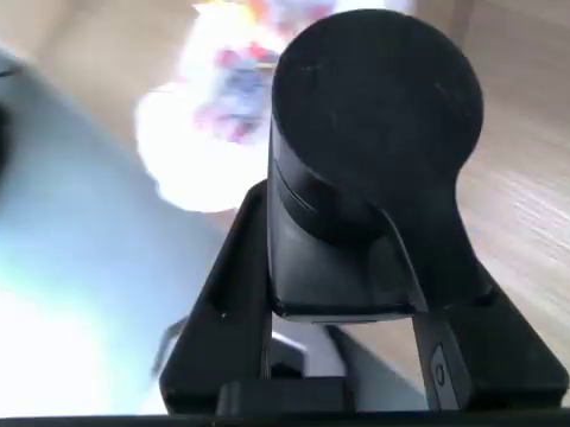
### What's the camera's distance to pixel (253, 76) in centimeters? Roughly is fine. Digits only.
44

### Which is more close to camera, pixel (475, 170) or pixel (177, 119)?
pixel (475, 170)

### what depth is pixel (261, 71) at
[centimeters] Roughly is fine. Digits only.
44

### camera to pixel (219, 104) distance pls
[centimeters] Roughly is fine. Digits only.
45

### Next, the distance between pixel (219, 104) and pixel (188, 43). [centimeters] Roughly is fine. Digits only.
12

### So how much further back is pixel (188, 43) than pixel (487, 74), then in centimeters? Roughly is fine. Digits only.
15

